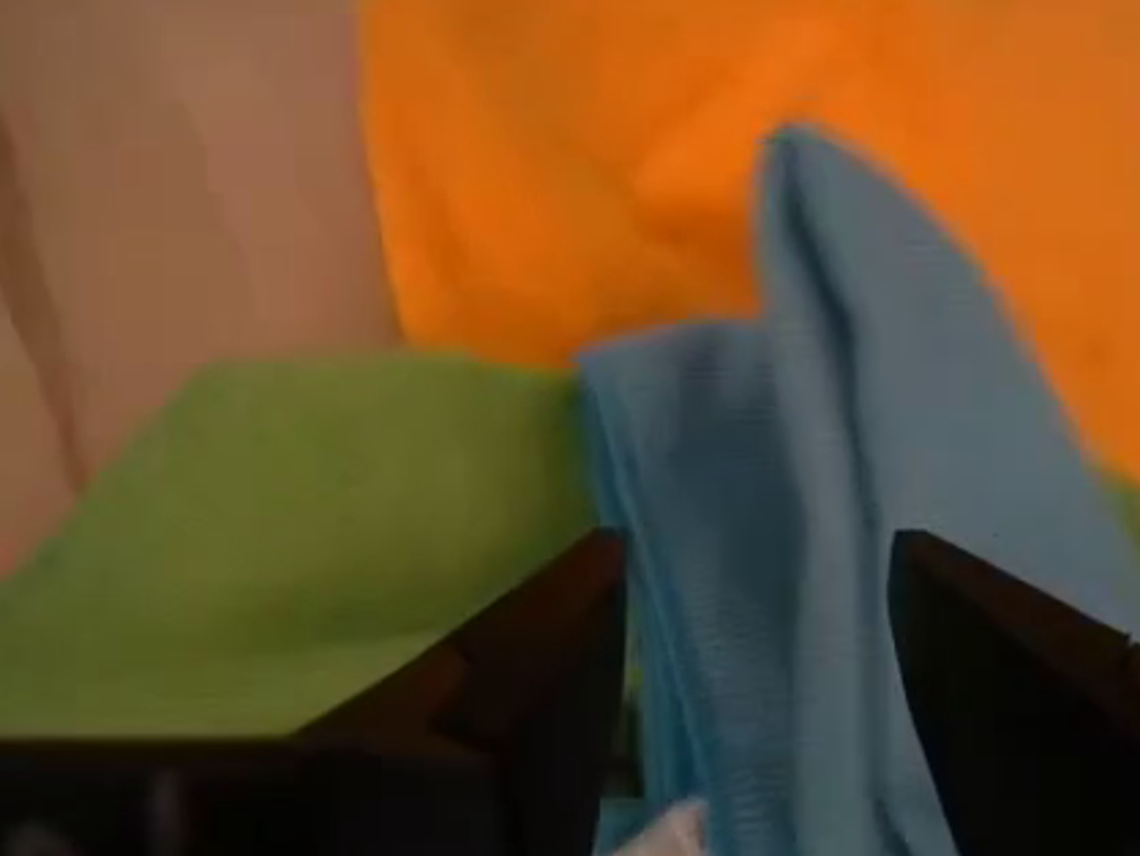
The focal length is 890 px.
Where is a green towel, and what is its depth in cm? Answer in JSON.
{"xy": [339, 497], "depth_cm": 17.0}
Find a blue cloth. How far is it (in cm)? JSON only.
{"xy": [811, 429], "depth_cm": 15.0}
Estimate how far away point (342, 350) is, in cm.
19.8
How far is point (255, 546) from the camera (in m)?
0.163
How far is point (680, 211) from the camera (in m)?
0.211
